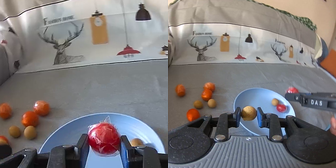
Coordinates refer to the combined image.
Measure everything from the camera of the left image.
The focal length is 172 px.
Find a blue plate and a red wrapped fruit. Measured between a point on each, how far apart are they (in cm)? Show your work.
Blue plate: pixel (69, 131), depth ≈ 30.2 cm
Red wrapped fruit: pixel (104, 139), depth ≈ 13.4 cm
Difference in the image plane ≈ 6.9 cm
Depth difference = 30.2 - 13.4 = 16.8 cm
Distance = √(difference in the image plane² + depth difference²) = √(6.9² + 16.8²) = 18.2 cm
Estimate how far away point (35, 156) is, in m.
0.087
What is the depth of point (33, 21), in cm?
60.0
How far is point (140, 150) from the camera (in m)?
0.100
